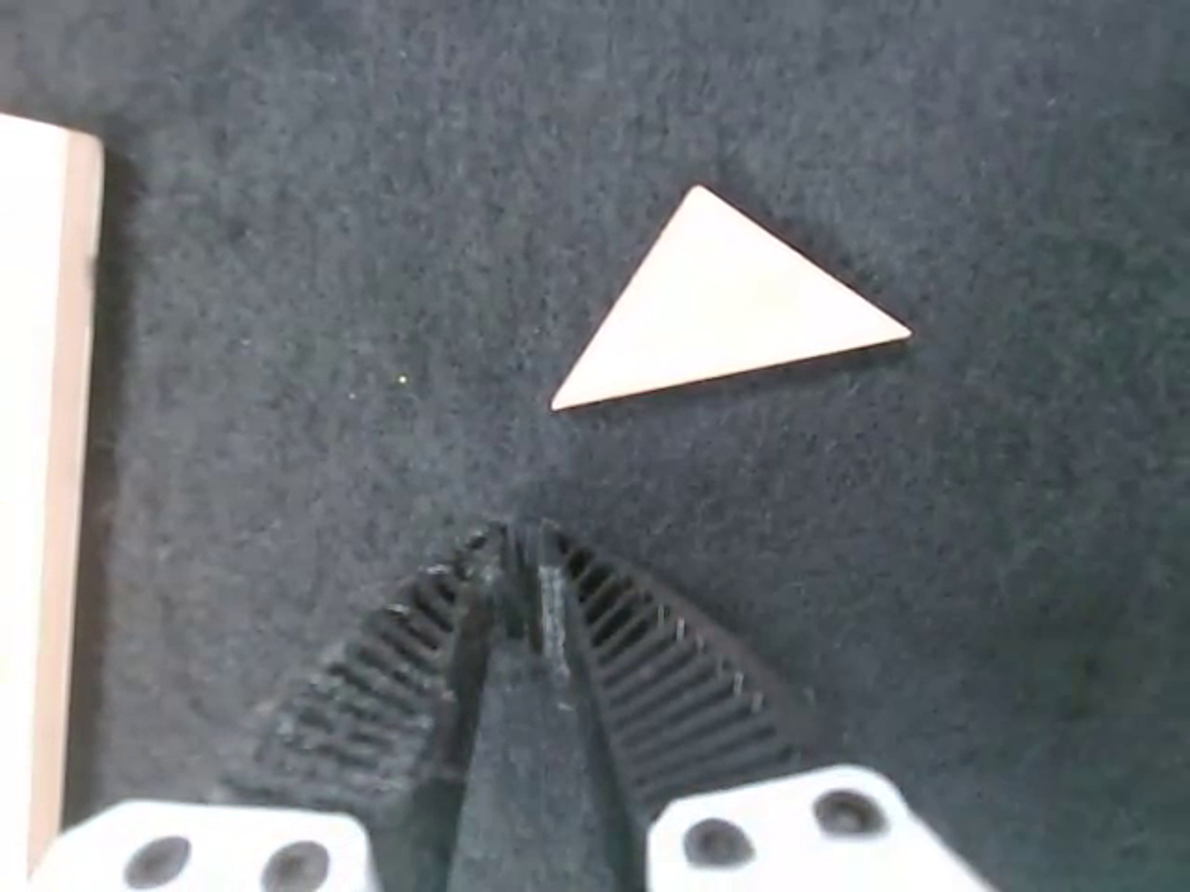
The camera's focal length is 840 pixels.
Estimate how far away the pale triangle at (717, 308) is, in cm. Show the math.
Real span ≈ 2.6 cm
Endpoints: (693, 188), (731, 374)
Apparent span = √((731 − 693)² + (374 − 188)²) = 190 px
Depth = focal length × real span ÷ apparent span = 840 × 2.6 ÷ 190 = 11.5 cm
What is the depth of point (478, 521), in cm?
12.5
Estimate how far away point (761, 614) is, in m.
0.127
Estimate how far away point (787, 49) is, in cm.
11.3
